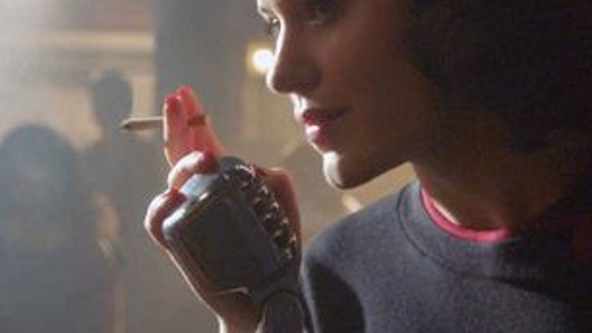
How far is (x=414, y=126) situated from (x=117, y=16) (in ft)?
4.61

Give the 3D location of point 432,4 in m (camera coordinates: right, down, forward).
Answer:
(0.10, -0.12, 0.87)

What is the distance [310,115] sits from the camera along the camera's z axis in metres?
0.87

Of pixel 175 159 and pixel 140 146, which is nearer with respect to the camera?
pixel 175 159

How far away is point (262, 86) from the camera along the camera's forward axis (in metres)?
2.21

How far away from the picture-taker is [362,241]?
0.99m

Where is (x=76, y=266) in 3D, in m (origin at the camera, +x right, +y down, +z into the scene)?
(-0.40, 0.18, 2.20)

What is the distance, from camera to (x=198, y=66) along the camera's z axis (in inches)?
86.2

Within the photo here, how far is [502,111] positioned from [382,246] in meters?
0.16

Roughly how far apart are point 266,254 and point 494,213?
0.61 feet

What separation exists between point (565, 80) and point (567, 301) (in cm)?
16

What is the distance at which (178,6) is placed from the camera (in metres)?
2.23

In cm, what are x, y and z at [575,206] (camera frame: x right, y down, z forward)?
(21, 3, 87)

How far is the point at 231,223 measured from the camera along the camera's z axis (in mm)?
816

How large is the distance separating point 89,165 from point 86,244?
0.15 m

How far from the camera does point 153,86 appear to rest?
215 centimetres

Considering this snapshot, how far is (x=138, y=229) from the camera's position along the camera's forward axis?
2222 mm

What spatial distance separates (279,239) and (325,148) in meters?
0.08

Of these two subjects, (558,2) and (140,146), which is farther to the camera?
(140,146)

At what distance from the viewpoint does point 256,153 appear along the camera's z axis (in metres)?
2.19

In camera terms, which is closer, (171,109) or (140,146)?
(171,109)
